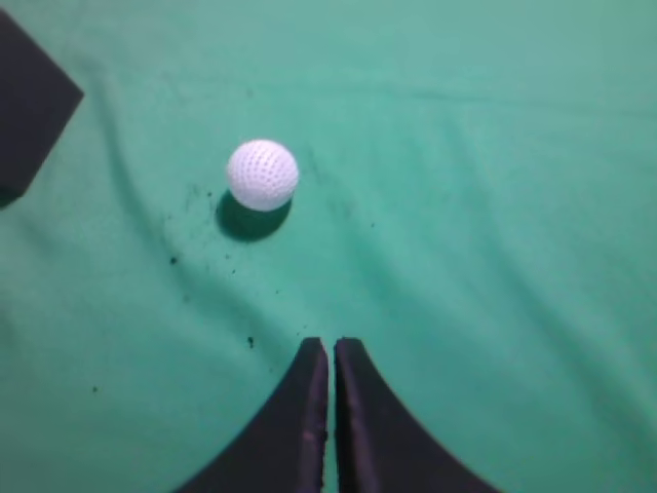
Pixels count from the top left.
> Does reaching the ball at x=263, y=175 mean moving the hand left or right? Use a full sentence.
To center on the ball at x=263, y=175, the arm must translate left.
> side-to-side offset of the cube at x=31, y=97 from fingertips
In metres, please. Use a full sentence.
The side-to-side move that centers the gripper on the cube at x=31, y=97 is 0.172 metres to the left.
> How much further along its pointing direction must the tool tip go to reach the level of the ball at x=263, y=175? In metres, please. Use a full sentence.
The remaining forward travel before the fingers are even with the ball at x=263, y=175 is 0.157 metres.
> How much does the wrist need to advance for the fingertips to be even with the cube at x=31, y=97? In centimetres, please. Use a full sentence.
The remaining forward travel before the fingers are even with the cube at x=31, y=97 is 21.4 centimetres.
